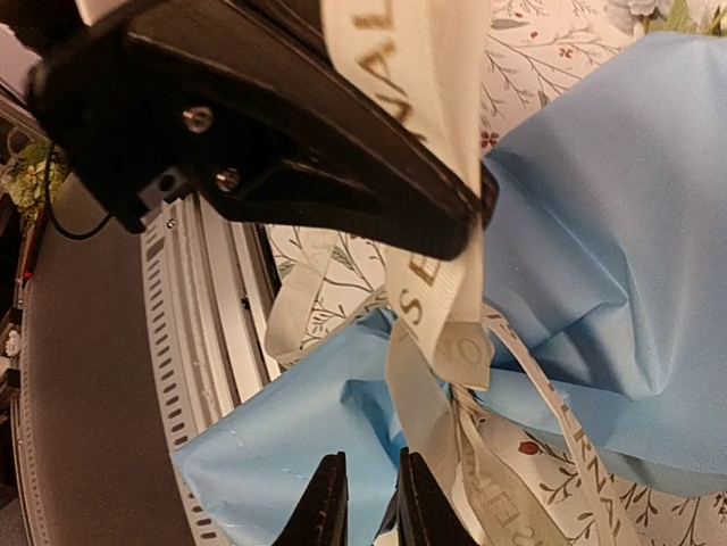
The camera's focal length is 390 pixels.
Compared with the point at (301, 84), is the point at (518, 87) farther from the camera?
Yes

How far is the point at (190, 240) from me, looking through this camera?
31.9 cm

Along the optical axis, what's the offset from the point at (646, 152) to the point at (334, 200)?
-3.0 cm

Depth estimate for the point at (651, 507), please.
13.3 cm

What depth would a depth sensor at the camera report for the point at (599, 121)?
12.7 cm

